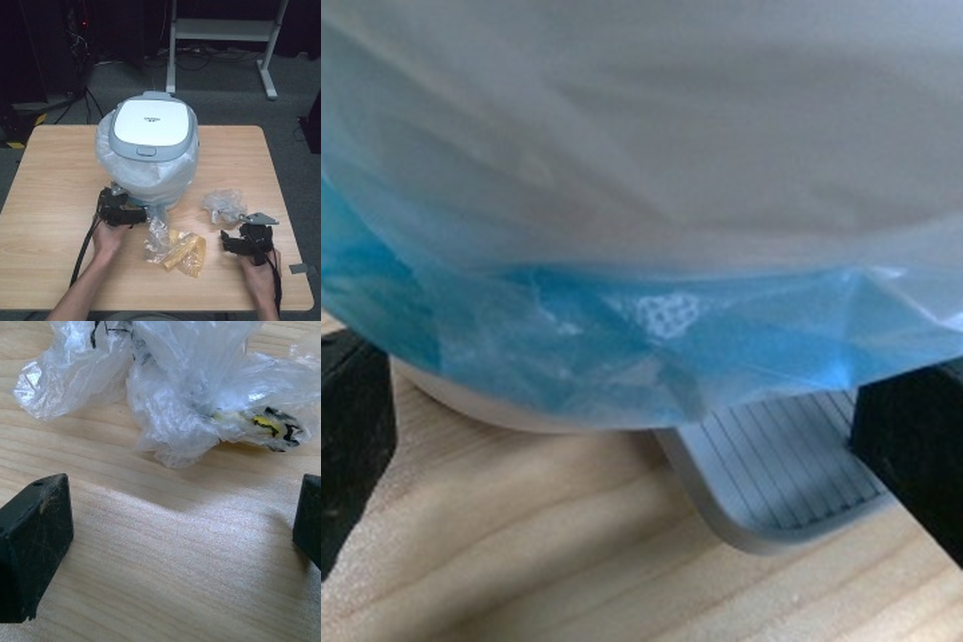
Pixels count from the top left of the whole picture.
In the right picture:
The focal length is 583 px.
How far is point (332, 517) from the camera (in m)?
0.074
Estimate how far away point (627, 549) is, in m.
0.116
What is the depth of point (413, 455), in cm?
12.0
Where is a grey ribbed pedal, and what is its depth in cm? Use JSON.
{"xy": [779, 464], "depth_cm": 9.3}
